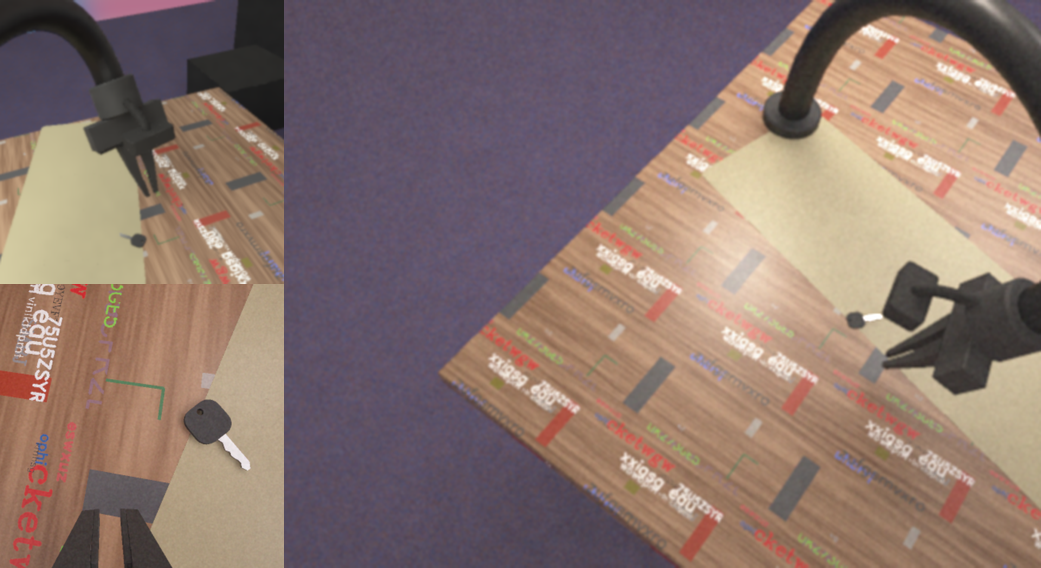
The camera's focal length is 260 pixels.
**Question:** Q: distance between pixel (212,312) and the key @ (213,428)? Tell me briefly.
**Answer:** Somewhere around 77 millimetres.

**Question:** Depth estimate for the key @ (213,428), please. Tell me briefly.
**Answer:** 156 millimetres from the camera.

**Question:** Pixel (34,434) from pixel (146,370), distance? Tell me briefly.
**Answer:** The distance is about 80 millimetres.

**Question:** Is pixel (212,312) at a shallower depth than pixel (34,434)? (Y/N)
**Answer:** N

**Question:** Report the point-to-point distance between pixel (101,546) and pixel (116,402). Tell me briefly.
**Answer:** 83 millimetres or so.

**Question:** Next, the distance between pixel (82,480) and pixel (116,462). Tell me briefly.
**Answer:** approx 22 millimetres

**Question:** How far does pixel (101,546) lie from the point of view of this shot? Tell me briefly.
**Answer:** Approximately 142 millimetres.

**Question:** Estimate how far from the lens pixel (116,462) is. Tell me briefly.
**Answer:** Maybe 151 millimetres.

